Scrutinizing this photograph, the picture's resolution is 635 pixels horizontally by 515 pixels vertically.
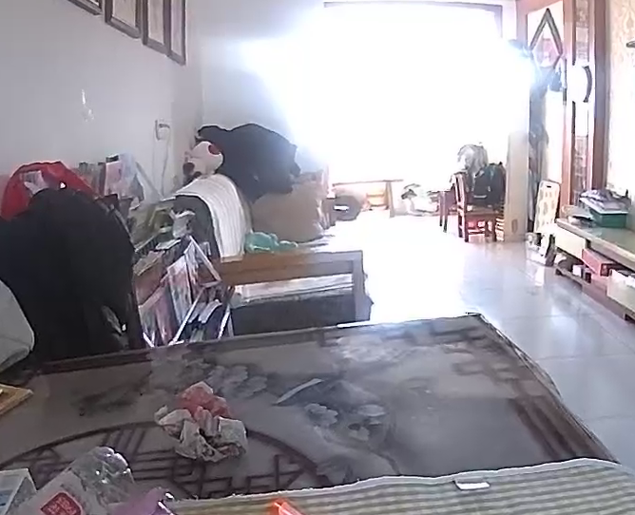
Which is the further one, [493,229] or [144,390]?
[493,229]

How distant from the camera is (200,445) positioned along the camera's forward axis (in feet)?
1.601

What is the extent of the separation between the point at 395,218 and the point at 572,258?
2078 mm

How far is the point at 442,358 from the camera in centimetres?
68.8

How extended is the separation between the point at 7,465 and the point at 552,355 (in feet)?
8.143

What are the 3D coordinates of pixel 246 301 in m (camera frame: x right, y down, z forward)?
(-0.257, 0.154, 2.129)

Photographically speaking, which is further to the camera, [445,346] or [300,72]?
[300,72]

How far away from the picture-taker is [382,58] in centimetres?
509.2

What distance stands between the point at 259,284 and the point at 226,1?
2144mm

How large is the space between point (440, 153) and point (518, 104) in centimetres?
85.4

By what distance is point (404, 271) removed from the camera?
13.490 ft

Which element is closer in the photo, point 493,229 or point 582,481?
point 582,481

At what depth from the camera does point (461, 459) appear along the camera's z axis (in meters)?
0.462

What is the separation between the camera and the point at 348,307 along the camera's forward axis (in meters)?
2.198

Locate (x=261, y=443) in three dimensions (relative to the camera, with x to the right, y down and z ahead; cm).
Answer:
(-5.5, 17.1, 52.8)

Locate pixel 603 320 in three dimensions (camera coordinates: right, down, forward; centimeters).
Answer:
(158.8, 30.0, 299.6)

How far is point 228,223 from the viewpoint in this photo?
264.4 cm

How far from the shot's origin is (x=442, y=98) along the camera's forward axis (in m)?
5.188

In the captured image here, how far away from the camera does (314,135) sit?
3907 millimetres

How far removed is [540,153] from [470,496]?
16.493 feet

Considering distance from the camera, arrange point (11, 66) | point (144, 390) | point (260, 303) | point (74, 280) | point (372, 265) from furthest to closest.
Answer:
point (372, 265)
point (260, 303)
point (11, 66)
point (74, 280)
point (144, 390)

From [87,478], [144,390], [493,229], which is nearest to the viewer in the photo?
[87,478]

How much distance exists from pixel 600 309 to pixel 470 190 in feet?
7.120
